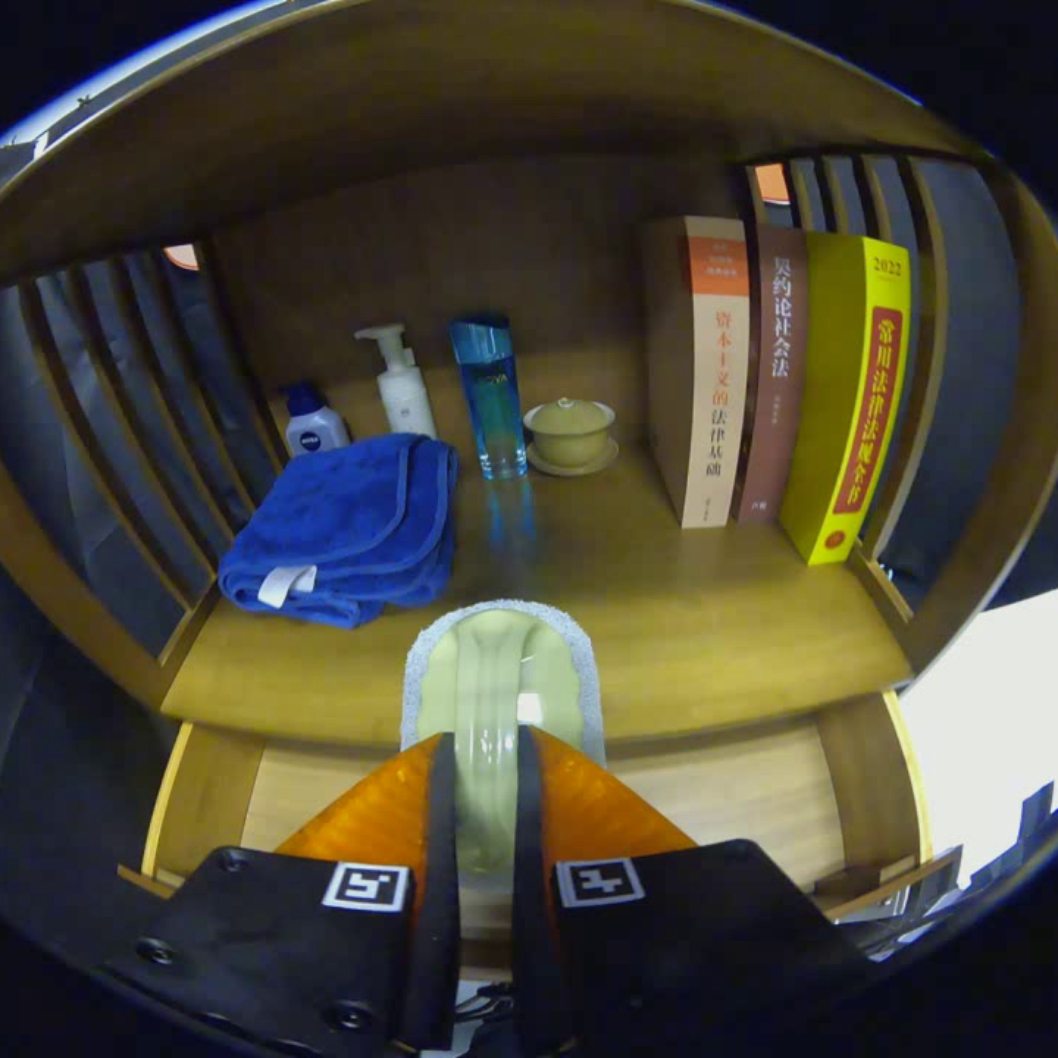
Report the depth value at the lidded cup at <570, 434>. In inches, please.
roughly 16.2 inches
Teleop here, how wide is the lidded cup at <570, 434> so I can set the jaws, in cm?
roughly 7.5 centimetres
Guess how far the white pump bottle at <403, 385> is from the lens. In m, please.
roughly 0.443 metres
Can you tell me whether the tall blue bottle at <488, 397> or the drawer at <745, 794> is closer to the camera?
the drawer
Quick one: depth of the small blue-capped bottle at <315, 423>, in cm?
roughly 46.8 centimetres
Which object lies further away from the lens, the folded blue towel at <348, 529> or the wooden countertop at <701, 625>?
the folded blue towel
